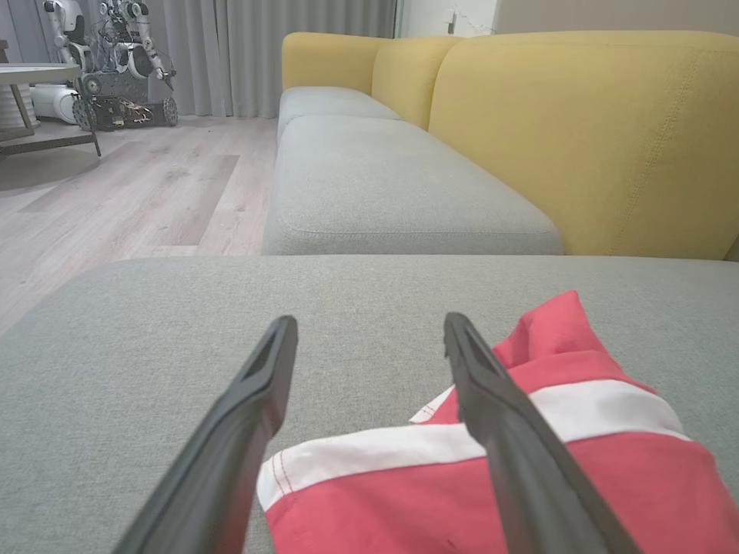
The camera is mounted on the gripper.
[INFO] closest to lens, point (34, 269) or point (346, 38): point (34, 269)
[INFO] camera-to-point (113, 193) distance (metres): 1.63
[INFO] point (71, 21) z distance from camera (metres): 2.67
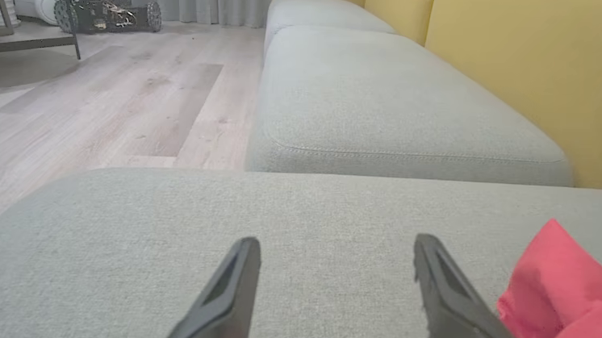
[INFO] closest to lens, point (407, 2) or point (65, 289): point (65, 289)
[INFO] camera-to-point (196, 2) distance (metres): 3.62
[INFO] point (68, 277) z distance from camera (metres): 0.29
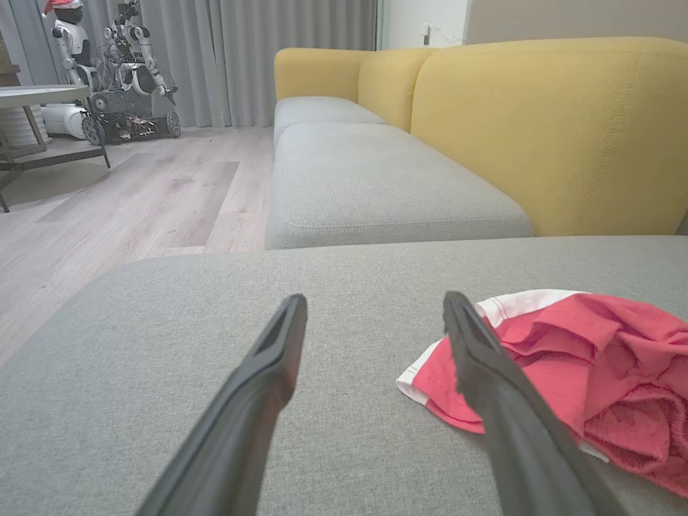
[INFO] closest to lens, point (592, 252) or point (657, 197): point (592, 252)
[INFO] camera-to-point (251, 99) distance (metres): 3.56
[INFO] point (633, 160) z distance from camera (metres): 0.62
